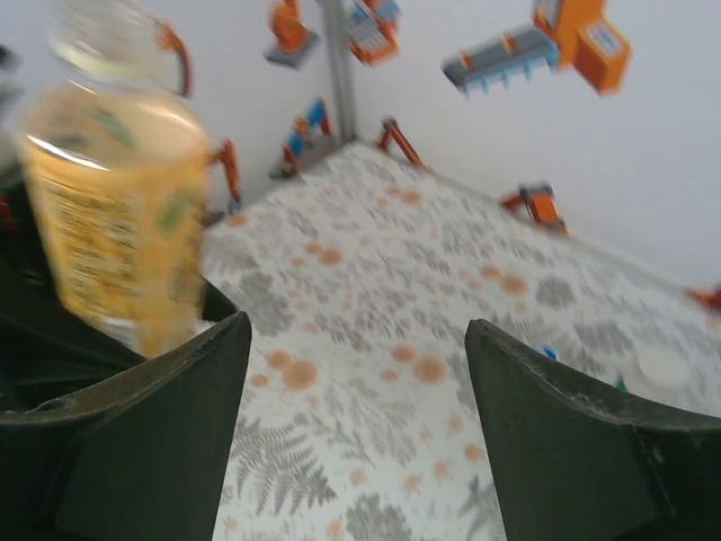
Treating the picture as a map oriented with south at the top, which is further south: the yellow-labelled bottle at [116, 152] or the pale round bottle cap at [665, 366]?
the yellow-labelled bottle
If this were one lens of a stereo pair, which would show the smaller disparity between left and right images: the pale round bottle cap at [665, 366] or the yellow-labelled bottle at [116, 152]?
the pale round bottle cap
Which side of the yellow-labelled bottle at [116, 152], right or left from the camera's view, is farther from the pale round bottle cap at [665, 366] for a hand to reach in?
left
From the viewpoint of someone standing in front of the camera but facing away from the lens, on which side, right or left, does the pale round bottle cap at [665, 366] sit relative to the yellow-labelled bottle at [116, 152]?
right
